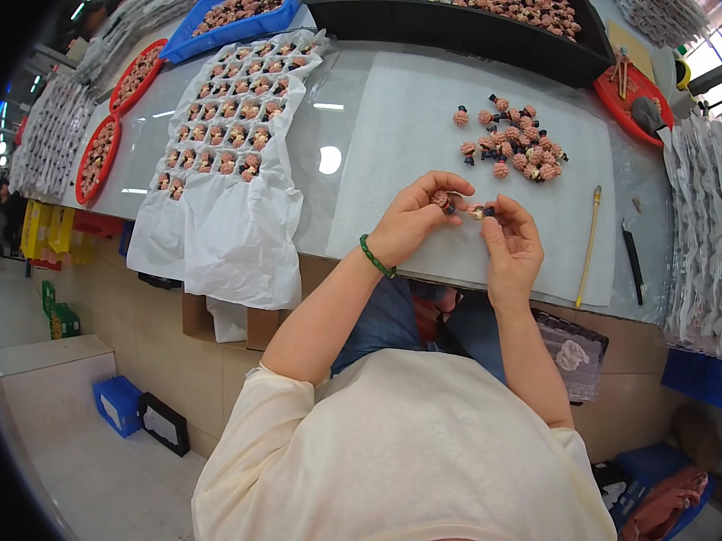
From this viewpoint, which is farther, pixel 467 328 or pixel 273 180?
pixel 467 328

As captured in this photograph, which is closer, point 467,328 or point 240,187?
point 240,187

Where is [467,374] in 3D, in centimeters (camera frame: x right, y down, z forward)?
(12.7, 12.8, 30.2)

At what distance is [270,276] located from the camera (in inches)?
13.36

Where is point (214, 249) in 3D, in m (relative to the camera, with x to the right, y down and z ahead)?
(-0.183, -0.026, 0.310)

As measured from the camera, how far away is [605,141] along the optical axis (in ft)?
0.90

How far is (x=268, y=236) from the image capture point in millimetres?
343

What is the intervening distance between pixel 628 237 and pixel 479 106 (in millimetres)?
299

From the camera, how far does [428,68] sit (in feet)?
1.07

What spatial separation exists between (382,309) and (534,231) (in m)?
0.32

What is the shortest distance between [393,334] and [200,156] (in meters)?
0.45

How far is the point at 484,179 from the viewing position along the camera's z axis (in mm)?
312

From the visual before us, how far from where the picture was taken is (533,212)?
0.30 meters

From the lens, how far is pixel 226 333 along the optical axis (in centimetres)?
99.4

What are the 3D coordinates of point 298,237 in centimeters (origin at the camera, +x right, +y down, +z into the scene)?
(-8.2, -4.3, 35.4)

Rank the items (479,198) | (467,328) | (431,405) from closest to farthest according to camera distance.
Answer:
(431,405), (479,198), (467,328)

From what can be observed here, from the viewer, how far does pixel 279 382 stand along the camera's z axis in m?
0.27

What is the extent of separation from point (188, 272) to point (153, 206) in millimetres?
196

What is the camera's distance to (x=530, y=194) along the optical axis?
301 millimetres

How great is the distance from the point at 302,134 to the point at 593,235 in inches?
17.03

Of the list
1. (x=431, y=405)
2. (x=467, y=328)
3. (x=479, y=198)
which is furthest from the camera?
(x=467, y=328)

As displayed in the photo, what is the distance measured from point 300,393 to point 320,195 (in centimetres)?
24.2
